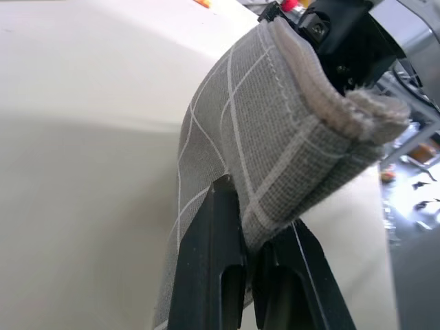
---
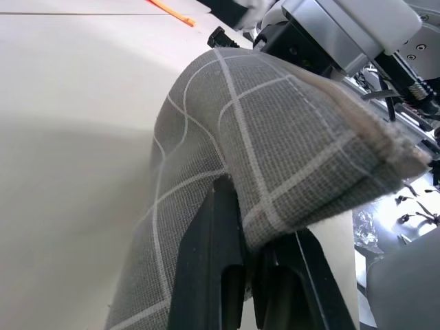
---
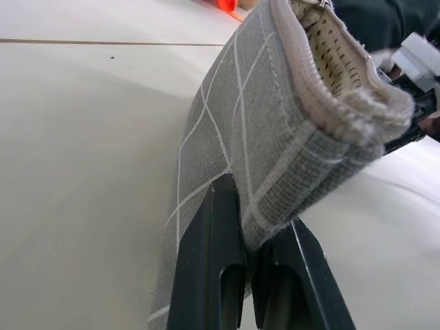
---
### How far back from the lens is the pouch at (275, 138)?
6.0 cm

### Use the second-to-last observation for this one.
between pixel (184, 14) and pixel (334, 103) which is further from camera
pixel (184, 14)

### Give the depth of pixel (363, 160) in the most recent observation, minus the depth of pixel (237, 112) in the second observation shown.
-2.6 cm

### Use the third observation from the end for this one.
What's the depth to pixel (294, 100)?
6.2 cm

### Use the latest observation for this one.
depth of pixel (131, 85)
23.7 cm

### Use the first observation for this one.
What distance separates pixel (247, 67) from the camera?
8.8 cm

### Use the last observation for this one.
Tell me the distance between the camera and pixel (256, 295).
6.8 cm

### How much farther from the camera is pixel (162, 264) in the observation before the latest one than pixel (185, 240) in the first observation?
2.4 cm

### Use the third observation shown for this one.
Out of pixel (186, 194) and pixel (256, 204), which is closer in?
pixel (256, 204)

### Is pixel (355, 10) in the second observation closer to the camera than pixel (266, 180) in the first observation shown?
no

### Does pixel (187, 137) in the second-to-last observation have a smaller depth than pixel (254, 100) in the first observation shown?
no

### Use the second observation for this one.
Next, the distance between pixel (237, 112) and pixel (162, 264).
5.3 cm

